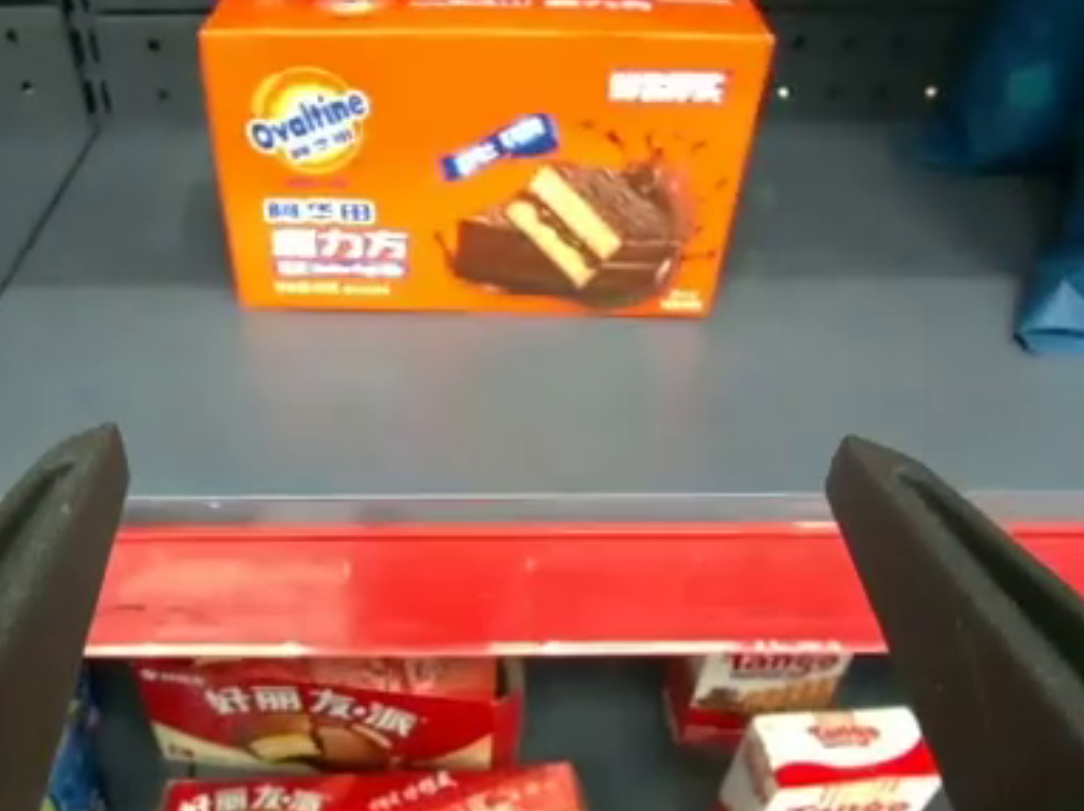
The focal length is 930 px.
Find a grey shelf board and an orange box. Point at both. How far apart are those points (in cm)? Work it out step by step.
Grey shelf board: pixel (299, 415), depth ≈ 31.0 cm
Orange box: pixel (483, 146), depth ≈ 32.8 cm
Gap in the image plane ≈ 11.5 cm
Depth gap = 32.8 - 31.0 = 1.8 cm
Total distance = √(gap in the image plane² + depth gap²) = √(11.5² + 1.8²) = 11.6 cm
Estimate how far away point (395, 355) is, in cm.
33.5
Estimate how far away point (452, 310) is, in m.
0.357
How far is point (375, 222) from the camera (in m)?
0.343
